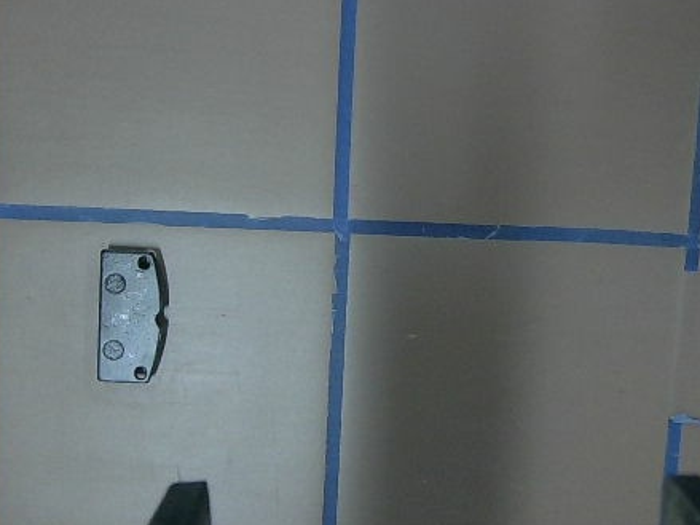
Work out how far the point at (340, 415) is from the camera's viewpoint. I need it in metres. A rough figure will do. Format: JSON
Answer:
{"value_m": 0.52}
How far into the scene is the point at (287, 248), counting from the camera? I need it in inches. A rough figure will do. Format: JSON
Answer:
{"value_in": 20}
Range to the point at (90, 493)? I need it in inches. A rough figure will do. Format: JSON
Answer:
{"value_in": 21}
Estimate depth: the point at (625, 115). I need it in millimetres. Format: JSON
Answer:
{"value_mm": 488}
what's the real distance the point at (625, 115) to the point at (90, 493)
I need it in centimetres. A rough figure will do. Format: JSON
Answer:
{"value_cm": 45}
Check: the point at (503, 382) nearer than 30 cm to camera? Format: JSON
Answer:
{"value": false}
